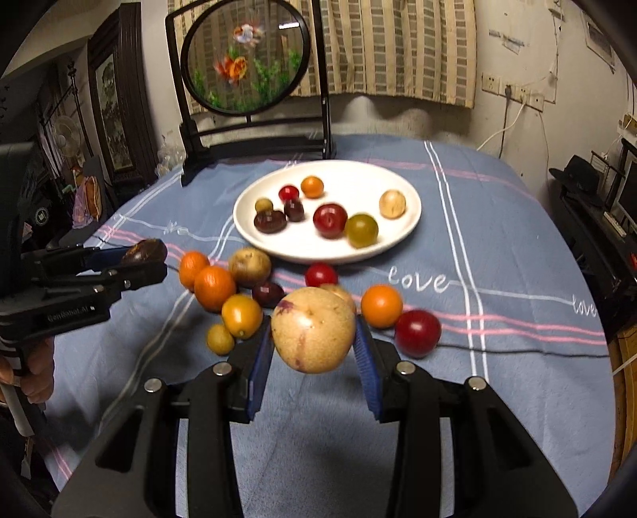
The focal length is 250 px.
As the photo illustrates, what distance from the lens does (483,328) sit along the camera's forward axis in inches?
7.16

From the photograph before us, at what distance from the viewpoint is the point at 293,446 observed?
139 millimetres

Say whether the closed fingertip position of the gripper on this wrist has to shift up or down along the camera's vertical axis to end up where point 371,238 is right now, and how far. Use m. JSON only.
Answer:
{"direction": "up", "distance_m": 0.060}

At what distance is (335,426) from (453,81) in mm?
1060

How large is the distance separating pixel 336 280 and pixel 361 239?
0.057 m

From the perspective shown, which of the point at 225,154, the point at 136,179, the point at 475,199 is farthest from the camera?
the point at 136,179

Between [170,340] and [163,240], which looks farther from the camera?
[163,240]

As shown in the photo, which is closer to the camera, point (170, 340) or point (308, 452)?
point (308, 452)

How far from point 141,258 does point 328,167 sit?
343mm

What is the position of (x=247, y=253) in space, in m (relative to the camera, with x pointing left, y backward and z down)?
(0.072, -0.254, -0.008)

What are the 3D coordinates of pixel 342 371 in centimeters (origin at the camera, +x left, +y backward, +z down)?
(-2.3, -18.3, 9.0)

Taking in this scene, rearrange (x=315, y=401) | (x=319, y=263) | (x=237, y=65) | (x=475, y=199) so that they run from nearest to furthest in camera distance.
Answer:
(x=315, y=401) < (x=319, y=263) < (x=475, y=199) < (x=237, y=65)

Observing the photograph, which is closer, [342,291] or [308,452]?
[308,452]

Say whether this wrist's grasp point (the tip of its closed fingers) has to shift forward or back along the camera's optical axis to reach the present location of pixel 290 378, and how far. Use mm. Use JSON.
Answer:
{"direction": "forward", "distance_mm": 54}

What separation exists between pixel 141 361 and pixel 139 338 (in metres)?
0.032

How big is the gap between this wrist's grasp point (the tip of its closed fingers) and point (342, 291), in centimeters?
8.7

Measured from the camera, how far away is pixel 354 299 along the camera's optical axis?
9.28 inches

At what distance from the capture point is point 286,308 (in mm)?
107

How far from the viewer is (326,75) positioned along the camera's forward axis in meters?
0.366

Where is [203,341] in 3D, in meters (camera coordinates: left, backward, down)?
(0.110, -0.214, 0.080)

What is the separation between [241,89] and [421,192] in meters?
0.415

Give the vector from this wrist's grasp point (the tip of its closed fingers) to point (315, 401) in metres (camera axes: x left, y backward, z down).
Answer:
(0.001, -0.038, 0.072)

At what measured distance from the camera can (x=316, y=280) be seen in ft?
0.765

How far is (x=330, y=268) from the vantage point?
0.238 metres

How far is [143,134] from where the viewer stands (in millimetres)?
1126

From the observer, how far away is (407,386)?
0.223ft

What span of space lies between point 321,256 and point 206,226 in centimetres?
21.9
